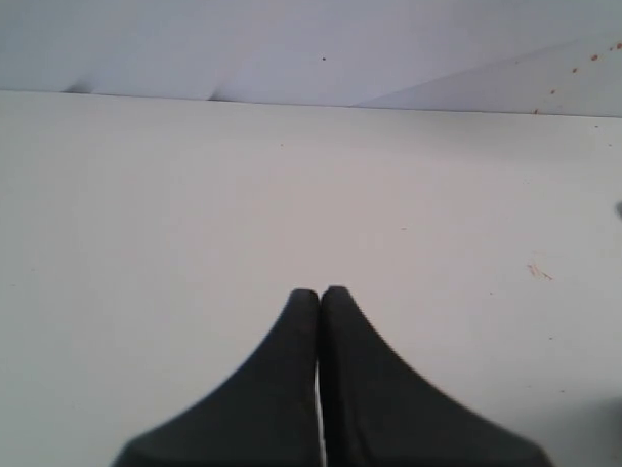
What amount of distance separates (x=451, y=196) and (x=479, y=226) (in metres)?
0.05

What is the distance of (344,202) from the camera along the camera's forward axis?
470mm

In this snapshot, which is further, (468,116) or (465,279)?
(468,116)

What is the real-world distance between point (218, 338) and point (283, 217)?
0.471 ft

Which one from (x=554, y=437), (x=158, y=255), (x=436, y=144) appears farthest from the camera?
(x=436, y=144)

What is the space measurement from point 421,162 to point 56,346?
377 mm

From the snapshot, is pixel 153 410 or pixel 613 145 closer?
pixel 153 410

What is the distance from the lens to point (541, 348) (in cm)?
33.5

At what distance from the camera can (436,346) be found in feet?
1.10

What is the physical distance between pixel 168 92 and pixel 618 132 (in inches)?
21.94

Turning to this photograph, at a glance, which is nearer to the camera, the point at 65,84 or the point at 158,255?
the point at 158,255

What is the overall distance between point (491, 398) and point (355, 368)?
0.26 meters

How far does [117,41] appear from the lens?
23.84 inches

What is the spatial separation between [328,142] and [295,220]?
158 mm

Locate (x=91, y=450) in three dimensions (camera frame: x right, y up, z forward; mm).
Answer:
(-118, -116, 281)

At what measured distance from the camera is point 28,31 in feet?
1.98

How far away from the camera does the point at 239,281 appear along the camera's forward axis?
38.1 cm

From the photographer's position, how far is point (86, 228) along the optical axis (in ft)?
1.42

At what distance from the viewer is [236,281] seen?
0.38 meters

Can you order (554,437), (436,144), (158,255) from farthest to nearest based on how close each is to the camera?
(436,144) → (158,255) → (554,437)

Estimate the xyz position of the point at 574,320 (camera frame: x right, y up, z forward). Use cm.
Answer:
(18.3, -6.0, 35.5)

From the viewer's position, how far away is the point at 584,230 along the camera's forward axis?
441mm

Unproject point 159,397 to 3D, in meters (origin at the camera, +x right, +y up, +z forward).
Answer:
(-0.089, -0.096, 0.304)
